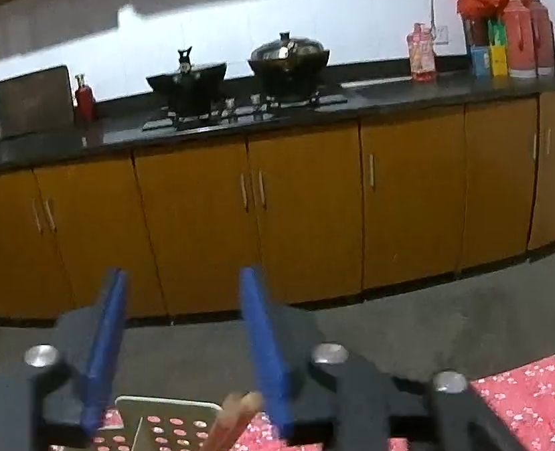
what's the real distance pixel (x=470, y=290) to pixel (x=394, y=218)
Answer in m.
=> 0.49
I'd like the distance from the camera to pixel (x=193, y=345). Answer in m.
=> 1.46
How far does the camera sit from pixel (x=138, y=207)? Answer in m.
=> 1.35
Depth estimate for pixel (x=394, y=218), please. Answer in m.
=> 1.46
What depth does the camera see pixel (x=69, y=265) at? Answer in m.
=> 1.42
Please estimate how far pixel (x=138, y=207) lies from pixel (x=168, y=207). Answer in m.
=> 0.10
